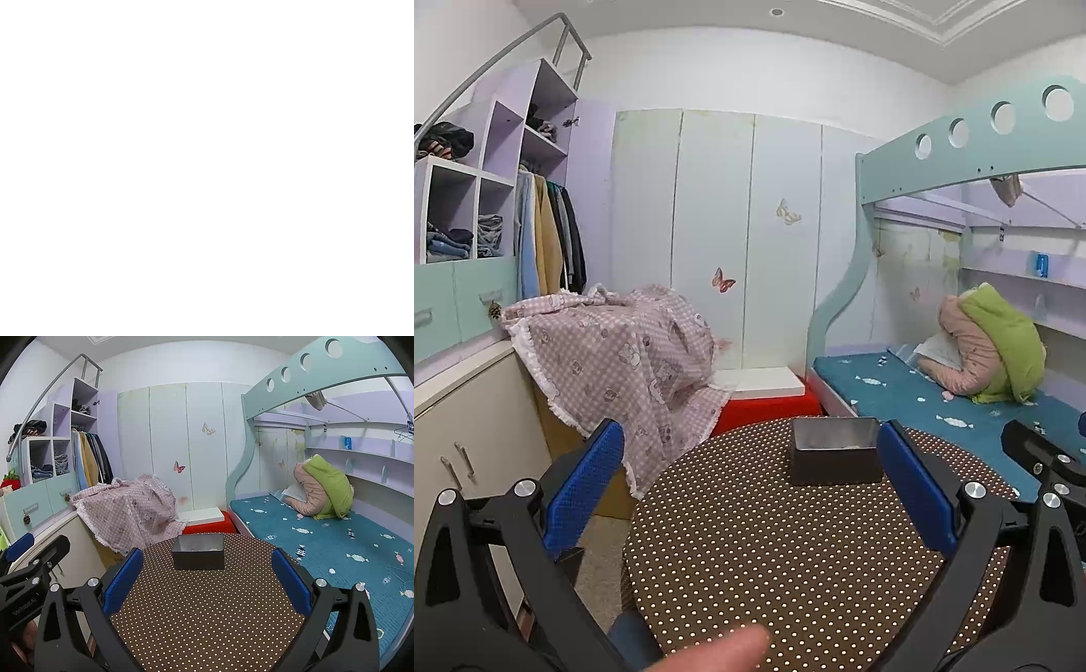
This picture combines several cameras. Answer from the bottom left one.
The round desk seen at <207, 607> further away than the dark metal box seen at <198, 551>? No
Is the spot at pixel <311, 533> in excess of 2000 mm from the lens? No
Find which of the spot at pixel <214, 599> and the spot at pixel <155, 427> lies farther from the camera. spot at pixel <155, 427>
Tell me how far into the scene the spot at pixel <293, 480> sits, measured from the camera. (Unit: mm) Number only. 1846
